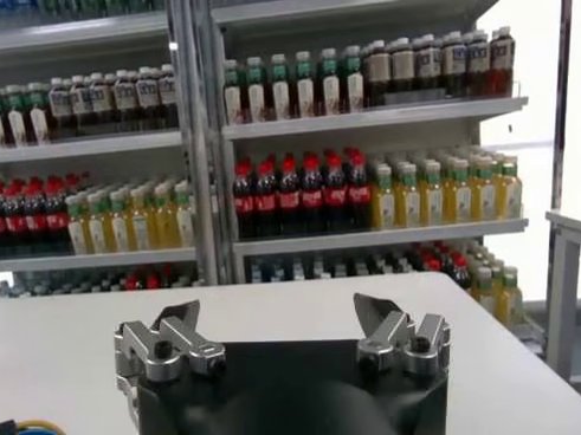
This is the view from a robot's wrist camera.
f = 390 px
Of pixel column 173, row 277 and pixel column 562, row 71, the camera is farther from pixel column 173, row 277.
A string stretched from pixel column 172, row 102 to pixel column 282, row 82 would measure 0.34 m.
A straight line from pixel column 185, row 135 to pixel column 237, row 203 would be 0.26 m long.
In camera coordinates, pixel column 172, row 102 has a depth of 1.17 m.
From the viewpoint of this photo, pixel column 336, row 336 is 0.50 m away.
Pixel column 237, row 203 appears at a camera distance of 1.18 m.
